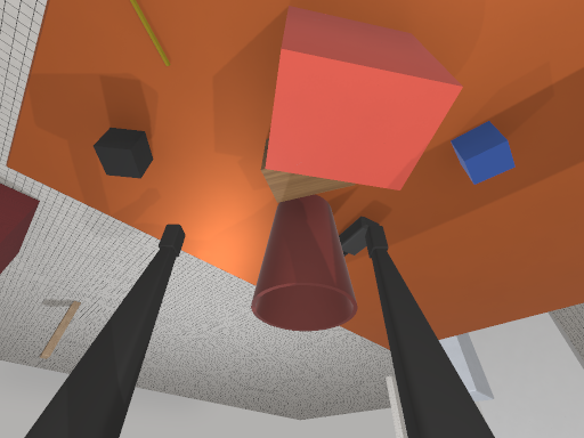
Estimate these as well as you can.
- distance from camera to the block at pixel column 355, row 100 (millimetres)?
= 111
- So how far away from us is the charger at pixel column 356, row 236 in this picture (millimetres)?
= 263
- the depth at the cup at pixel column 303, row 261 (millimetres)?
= 185
